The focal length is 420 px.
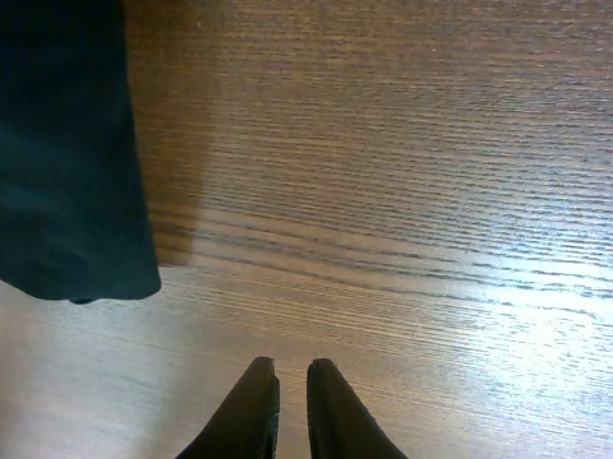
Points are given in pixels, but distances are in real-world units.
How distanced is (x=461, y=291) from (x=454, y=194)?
4.8cm

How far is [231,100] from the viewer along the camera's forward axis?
0.167 m

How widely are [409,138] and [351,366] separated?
12.8 centimetres

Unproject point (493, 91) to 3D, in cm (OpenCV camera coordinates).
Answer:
(6.5, -4.8, 14.6)

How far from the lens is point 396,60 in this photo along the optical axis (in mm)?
148

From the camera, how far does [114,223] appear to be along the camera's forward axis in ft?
0.646

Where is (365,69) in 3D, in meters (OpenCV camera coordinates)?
(0.022, -0.058, 0.151)

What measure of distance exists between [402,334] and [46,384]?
0.885ft

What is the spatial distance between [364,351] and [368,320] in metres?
0.021

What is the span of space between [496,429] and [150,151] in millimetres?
229

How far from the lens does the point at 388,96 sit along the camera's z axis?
0.154 m

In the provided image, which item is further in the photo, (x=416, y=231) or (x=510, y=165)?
(x=416, y=231)

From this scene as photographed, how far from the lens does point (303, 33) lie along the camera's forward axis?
14.9 centimetres

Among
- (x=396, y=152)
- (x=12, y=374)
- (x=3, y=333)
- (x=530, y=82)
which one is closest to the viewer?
(x=530, y=82)

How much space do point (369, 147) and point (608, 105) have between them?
81mm

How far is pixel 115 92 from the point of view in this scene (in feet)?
0.559

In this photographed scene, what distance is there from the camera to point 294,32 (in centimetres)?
15.0

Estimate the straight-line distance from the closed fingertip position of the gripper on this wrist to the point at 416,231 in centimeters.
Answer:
10.4

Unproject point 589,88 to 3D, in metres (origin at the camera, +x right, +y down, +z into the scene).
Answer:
(0.094, -0.047, 0.140)

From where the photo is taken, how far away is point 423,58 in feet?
0.478

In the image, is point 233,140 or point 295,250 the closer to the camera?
point 233,140

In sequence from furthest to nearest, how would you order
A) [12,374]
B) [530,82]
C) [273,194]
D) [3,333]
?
[12,374] → [3,333] → [273,194] → [530,82]

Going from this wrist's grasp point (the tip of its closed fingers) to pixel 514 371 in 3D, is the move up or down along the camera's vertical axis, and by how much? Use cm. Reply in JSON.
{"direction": "down", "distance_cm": 3.5}

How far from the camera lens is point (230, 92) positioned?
165mm

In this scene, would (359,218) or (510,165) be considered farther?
(359,218)

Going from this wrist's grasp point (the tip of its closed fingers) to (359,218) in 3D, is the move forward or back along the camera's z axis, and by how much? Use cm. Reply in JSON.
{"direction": "forward", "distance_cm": 8.6}

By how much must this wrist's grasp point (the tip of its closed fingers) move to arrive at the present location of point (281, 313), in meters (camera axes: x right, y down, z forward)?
(-0.009, 0.009, 0.123)
